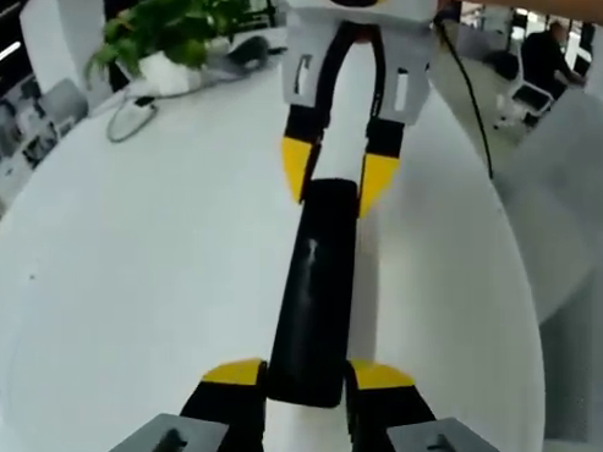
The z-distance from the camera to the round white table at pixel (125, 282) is 20.6 cm.
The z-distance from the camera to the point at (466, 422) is 10.7 cm.
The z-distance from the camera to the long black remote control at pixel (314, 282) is 13.0 cm.
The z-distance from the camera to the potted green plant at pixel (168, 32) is 35.2 cm.
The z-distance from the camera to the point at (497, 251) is 18.4 cm.
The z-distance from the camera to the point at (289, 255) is 20.8 cm.
